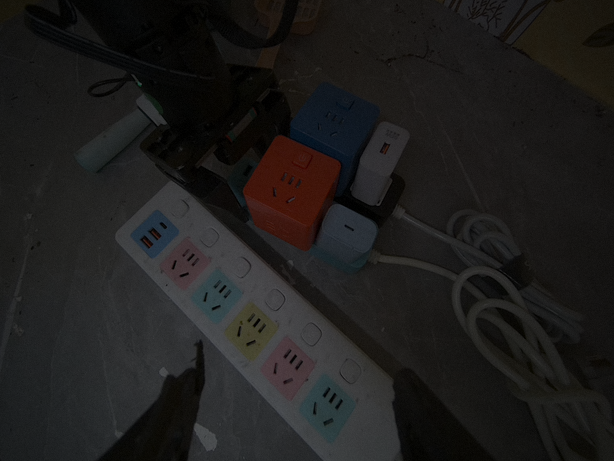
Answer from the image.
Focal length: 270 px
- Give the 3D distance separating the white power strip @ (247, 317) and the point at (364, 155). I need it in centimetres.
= 16.3
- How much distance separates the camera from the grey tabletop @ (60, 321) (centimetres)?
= 24.7
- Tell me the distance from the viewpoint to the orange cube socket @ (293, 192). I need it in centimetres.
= 20.2
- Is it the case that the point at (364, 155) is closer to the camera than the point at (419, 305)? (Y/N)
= Y
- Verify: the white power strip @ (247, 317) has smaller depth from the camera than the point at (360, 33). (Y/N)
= Y
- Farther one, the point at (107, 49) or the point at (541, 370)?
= point at (541, 370)
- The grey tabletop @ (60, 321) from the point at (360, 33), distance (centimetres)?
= 48.4
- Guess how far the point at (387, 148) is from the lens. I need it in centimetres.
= 23.2
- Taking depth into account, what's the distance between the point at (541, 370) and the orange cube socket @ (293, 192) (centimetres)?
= 23.8
